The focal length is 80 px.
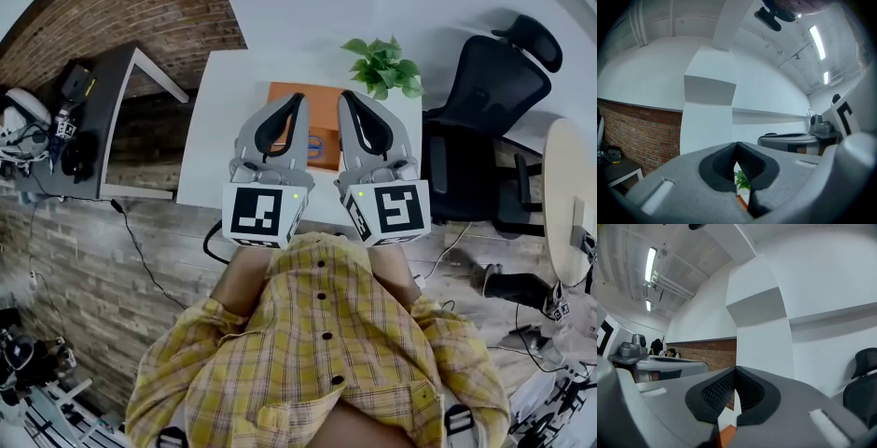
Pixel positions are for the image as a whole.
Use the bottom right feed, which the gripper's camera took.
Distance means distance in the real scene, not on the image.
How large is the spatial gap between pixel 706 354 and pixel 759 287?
1178mm

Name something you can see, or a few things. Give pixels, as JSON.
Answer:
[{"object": "orange container", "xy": [726, 434]}]

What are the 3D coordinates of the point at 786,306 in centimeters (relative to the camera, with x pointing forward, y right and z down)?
(47.9, 35.3, -20.5)

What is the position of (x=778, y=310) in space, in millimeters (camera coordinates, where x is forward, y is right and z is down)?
(449, 266, -159)

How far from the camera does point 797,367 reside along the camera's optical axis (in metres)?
0.495

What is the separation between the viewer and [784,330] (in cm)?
45.0

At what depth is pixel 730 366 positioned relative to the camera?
0.884m

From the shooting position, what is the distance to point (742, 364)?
0.582 metres

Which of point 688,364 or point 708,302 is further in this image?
point 708,302

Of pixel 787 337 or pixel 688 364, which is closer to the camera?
pixel 688 364

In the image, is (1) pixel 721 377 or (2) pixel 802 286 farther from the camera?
(2) pixel 802 286

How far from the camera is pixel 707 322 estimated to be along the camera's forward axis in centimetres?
114.2

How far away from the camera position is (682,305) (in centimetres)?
267.9

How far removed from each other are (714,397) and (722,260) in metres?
2.133

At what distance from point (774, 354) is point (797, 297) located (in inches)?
17.21

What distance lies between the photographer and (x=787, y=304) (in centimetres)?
47.5

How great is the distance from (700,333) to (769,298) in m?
1.118

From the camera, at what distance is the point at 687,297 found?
2006mm
